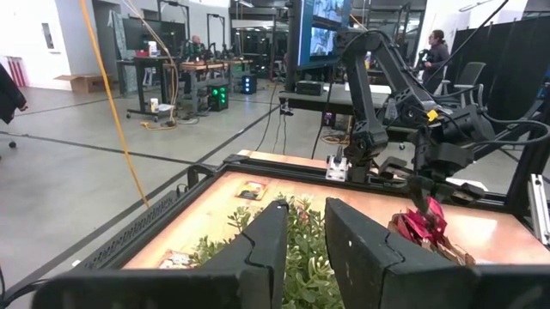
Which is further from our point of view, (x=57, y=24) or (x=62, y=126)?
(x=57, y=24)

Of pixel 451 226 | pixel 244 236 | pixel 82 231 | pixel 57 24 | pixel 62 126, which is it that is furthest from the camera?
pixel 57 24

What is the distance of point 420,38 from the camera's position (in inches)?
180.54

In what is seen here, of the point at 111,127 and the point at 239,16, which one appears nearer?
the point at 111,127

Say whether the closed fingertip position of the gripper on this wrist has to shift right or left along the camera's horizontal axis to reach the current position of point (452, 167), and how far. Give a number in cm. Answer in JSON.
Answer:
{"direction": "right", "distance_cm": 30.4}

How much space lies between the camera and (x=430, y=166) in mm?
515

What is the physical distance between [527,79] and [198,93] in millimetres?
4686

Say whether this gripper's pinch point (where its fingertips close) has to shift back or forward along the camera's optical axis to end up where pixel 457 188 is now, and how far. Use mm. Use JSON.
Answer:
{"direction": "forward", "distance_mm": 408}

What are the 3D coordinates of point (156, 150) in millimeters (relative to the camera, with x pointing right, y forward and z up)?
(-1403, 3233, 77)

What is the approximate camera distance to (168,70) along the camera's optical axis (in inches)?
179.09

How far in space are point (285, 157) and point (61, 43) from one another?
6.575 meters

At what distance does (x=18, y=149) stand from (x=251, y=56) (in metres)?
4.057

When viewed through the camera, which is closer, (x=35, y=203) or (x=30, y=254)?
(x=30, y=254)

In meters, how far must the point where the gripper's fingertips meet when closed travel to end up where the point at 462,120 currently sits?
0.511

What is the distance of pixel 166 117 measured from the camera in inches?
174.08

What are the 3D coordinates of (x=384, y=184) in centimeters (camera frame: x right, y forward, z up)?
(27.7, 71.5, -7.2)

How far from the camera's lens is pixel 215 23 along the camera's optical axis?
531.9 centimetres

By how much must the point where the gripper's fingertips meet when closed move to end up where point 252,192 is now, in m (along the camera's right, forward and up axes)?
(-0.072, 0.579, -0.069)

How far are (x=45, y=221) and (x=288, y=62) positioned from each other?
202.7 centimetres

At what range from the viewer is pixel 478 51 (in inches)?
155.14

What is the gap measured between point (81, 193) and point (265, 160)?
2166 millimetres

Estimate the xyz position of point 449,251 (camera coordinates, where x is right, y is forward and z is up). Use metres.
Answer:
(0.248, 0.395, -0.136)

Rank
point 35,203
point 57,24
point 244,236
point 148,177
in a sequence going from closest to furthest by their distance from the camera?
1. point 244,236
2. point 35,203
3. point 148,177
4. point 57,24

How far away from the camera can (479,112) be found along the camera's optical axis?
492mm

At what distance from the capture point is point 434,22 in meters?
4.534

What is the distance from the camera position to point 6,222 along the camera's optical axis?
189.6 cm

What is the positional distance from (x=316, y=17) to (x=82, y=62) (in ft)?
20.530
